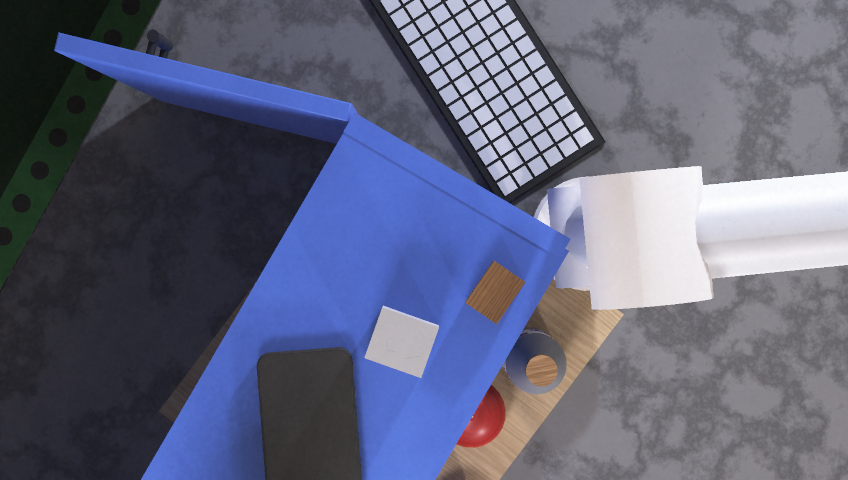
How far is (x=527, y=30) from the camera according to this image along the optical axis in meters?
2.173

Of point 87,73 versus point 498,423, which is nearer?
point 498,423

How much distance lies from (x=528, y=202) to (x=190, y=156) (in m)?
0.362

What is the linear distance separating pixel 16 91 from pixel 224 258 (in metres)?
0.522

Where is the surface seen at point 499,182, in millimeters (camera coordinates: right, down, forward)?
(80, -61, 2171)

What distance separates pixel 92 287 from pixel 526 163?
18.85 inches

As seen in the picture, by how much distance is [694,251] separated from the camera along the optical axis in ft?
4.949

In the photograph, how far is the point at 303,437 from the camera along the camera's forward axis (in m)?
1.536

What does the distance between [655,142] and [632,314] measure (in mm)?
184

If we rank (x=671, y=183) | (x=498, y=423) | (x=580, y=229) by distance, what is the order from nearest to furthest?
(x=671, y=183)
(x=580, y=229)
(x=498, y=423)

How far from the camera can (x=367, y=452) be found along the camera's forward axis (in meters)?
1.545

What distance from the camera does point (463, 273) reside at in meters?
1.544

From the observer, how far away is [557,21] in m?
2.187

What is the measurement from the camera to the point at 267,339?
60.79 inches

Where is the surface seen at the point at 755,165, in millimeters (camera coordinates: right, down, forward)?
(352, -79, 2188)

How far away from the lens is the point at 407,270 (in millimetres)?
1544
